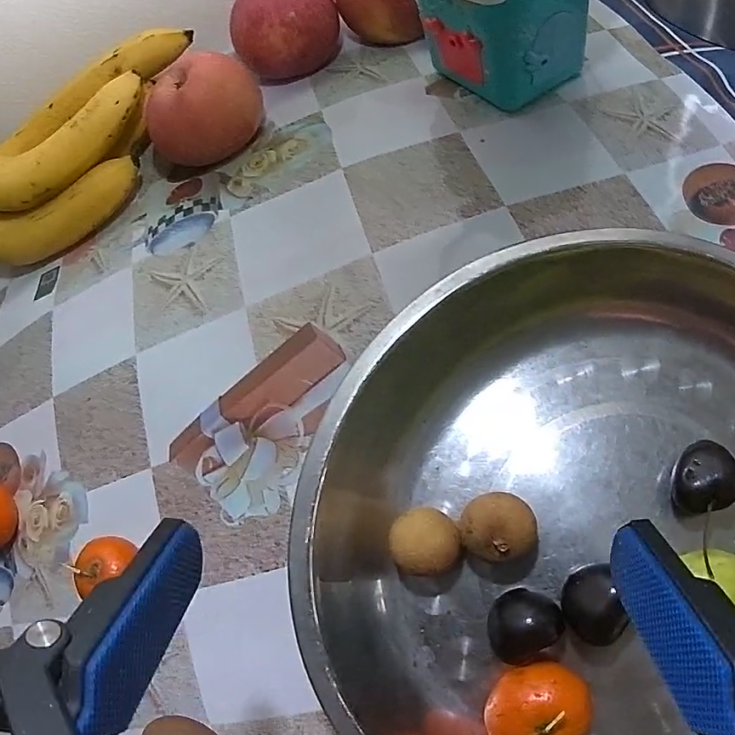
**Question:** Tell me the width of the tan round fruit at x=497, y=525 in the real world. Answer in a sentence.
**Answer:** The width across the tan round fruit at x=497, y=525 works out to 2.5 centimeters.

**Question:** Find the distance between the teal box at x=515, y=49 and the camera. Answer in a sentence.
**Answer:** Seen from the camera, the teal box at x=515, y=49 lies at a depth of 21.4 centimeters.

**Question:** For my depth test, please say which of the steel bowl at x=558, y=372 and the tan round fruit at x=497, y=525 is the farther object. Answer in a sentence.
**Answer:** Between the tan round fruit at x=497, y=525 and the steel bowl at x=558, y=372, the one that lies farther from the camera is the steel bowl.

